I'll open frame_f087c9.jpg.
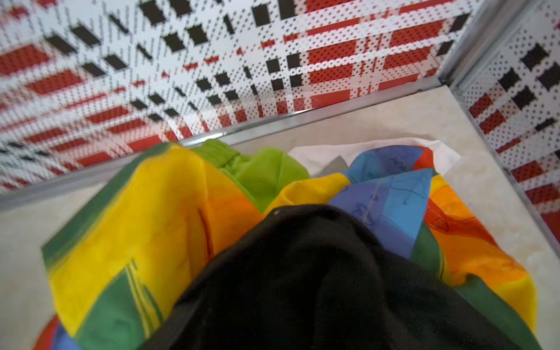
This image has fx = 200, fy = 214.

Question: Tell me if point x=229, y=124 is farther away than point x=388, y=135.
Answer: Yep.

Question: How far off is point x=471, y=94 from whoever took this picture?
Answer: About 32.5 cm.

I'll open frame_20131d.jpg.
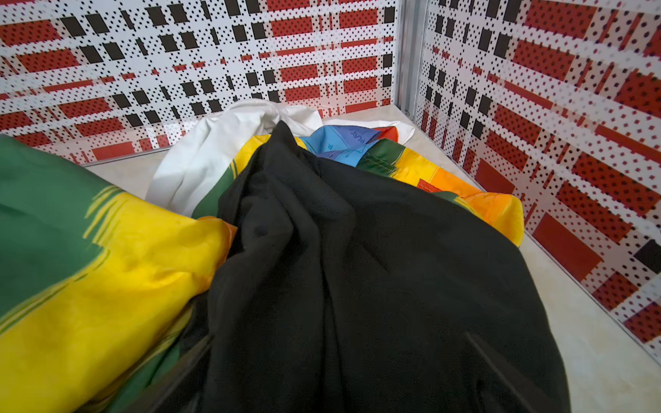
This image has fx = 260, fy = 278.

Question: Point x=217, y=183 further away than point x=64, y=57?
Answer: Nope.

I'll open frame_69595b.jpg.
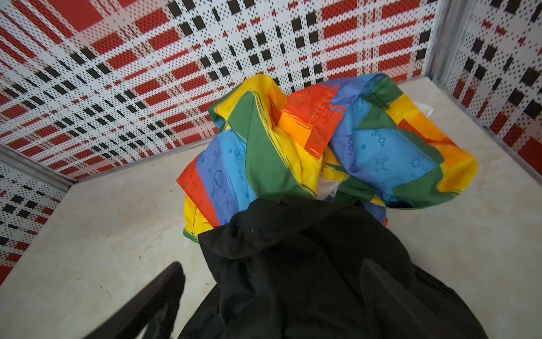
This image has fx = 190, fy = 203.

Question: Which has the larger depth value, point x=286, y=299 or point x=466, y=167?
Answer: The farther one is point x=466, y=167.

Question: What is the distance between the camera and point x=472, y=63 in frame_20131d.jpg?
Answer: The camera is 34.5 cm from point x=472, y=63 in frame_20131d.jpg.

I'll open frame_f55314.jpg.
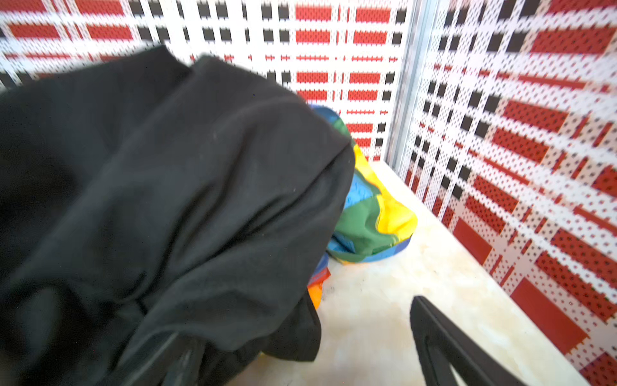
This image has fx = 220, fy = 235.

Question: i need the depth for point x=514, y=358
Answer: Around 19.0 cm.

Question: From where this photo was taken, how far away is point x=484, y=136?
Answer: I'd say 31.5 cm.

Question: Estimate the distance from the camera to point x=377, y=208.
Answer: About 21.1 cm from the camera.

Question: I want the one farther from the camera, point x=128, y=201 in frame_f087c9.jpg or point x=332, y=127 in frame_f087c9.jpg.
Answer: point x=332, y=127 in frame_f087c9.jpg

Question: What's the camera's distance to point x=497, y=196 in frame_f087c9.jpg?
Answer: 24.1 cm, roughly.

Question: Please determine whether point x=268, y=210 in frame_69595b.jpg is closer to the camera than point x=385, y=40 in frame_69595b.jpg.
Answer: Yep.

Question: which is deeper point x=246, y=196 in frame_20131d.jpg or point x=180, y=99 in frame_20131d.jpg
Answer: That would be point x=180, y=99 in frame_20131d.jpg.

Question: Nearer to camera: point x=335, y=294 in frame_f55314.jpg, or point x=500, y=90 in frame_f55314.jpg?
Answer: Point x=335, y=294 in frame_f55314.jpg is closest.

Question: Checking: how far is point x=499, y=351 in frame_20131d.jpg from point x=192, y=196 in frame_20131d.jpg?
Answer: About 23.6 cm.

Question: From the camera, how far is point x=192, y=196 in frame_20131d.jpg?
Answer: About 22.3 cm from the camera.

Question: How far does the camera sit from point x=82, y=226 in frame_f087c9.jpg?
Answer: 11.3 cm, roughly.

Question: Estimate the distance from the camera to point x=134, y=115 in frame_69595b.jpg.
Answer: Close to 54.1 cm.

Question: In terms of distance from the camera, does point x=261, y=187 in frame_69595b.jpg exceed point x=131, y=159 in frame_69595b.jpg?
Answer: Nope.

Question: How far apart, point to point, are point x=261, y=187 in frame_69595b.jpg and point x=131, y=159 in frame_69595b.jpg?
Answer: Looks like 67.6 cm.

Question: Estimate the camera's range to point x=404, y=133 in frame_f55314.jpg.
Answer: Looks like 50.0 cm.

